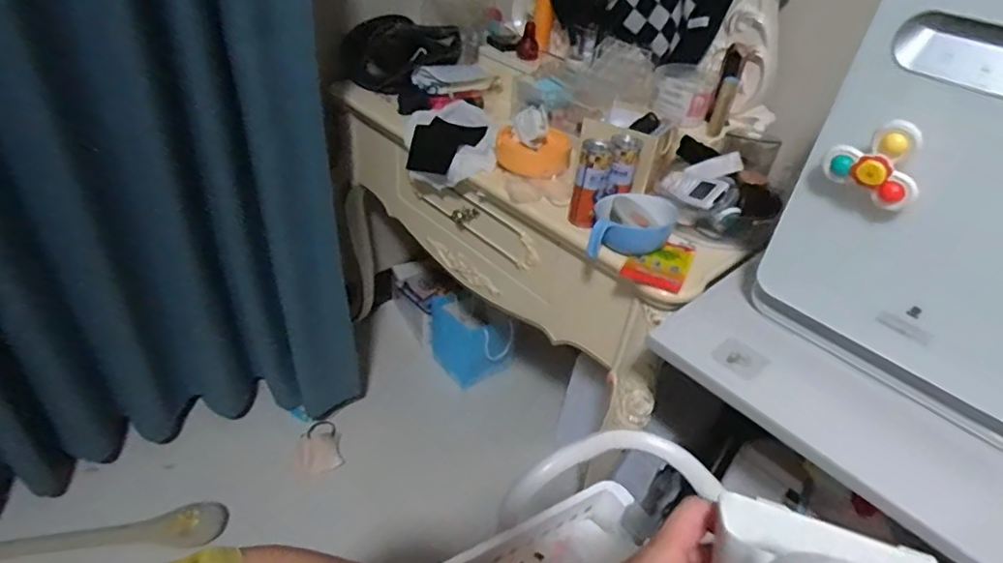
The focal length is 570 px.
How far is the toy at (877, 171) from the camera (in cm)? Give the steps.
Edges: (823, 156), (910, 155)
True span ≈ 8.7 cm
Span in the image = √((910 − 823)² + (156 − 155)²) = 87 px
Distance from the camera = focal length × true span ÷ span in the image = 570 × 8.7 ÷ 87 = 57.0 cm
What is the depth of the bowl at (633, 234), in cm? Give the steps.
Edges: (593, 224), (675, 224)
True span ≈ 12.3 cm
Span in the image = 675 − 593 = 82 px
Distance from the camera = focal length × true span ÷ span in the image = 570 × 12.3 ÷ 82 = 85.5 cm
